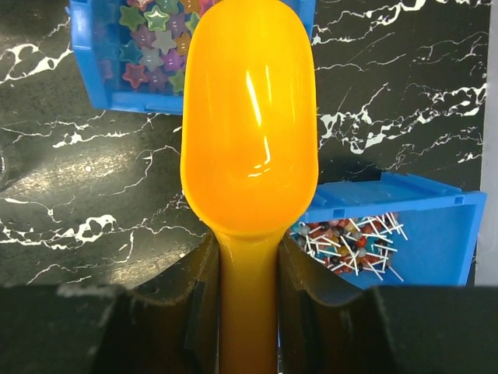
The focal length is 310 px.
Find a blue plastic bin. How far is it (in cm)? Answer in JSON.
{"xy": [97, 33], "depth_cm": 18.4}
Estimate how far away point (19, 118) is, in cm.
27.1
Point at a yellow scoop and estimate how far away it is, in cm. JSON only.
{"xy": [250, 157], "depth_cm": 11.3}
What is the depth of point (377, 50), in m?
0.349
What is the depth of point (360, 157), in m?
0.383
